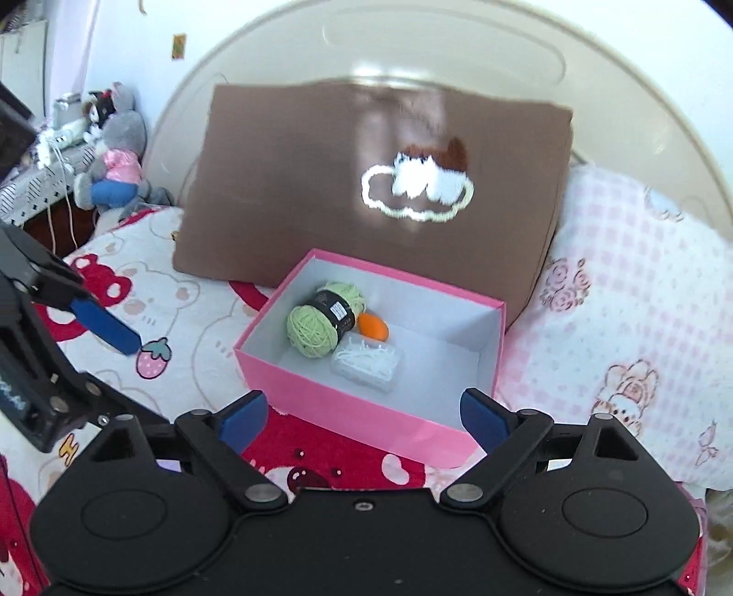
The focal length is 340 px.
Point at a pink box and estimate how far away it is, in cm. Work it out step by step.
Pixel: (449, 332)
Endpoints: (344, 435), (394, 270)
Size in the image = √((394 − 344)² + (435 − 270)²) = 172 px
Physical size ≈ 23.2 cm
Distance from the camera = focal length × physical size / size in the image = 340 × 23.2 / 172 = 45.9 cm
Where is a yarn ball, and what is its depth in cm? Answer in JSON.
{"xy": [311, 333], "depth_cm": 44.3}
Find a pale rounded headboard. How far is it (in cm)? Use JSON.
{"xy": [502, 48], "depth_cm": 35.5}
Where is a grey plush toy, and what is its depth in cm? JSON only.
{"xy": [113, 180], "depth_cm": 82.2}
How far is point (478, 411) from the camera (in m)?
0.115
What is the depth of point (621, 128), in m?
0.330
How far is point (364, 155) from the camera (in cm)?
44.5
